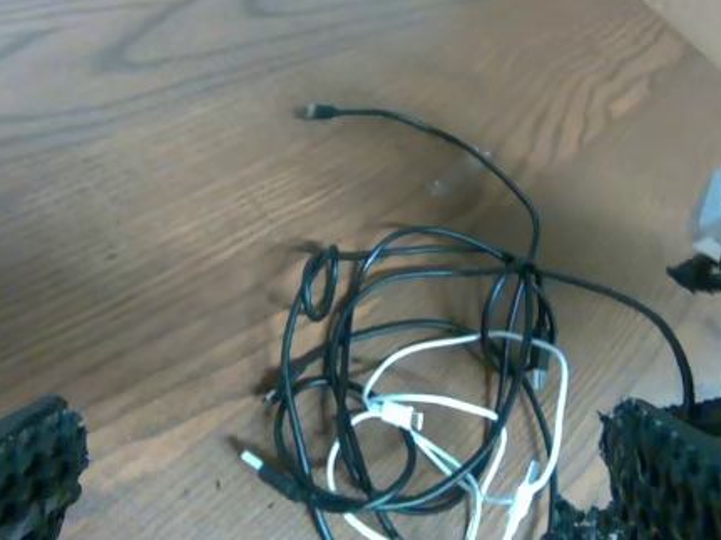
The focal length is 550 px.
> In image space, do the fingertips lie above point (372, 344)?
no
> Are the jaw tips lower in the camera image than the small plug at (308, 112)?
yes
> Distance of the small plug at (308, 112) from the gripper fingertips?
0.351 metres
